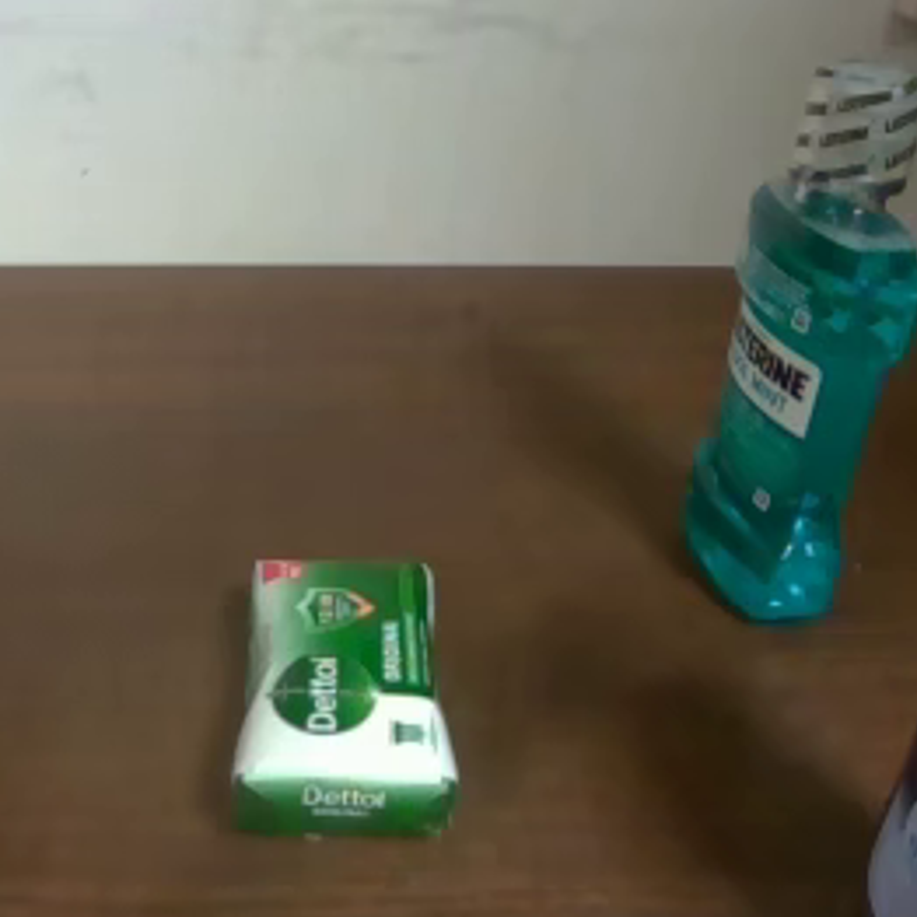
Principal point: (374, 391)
Hey, could you tell me where the teal mouthwash bottle sits relative to the gripper camera? Give me x, y, z in millimetres, with the axes defined as x right, y down, z forward. (132, -36, 328)
Where in 3D space is the green soap packet, relative to the camera? Use the camera axes x right, y down, z forward and give the answer in millimetres. (-8, 95, 285)
